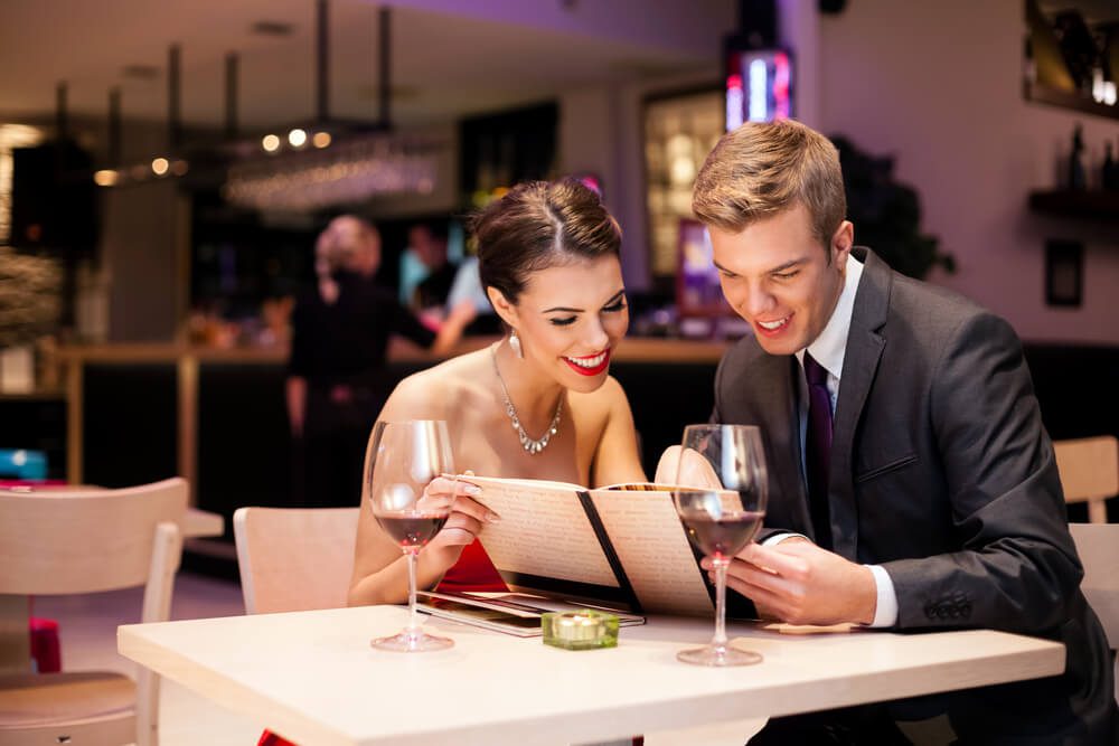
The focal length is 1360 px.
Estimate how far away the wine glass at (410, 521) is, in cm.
156.2
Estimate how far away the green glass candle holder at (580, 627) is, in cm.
151.2
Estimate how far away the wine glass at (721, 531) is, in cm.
142.7
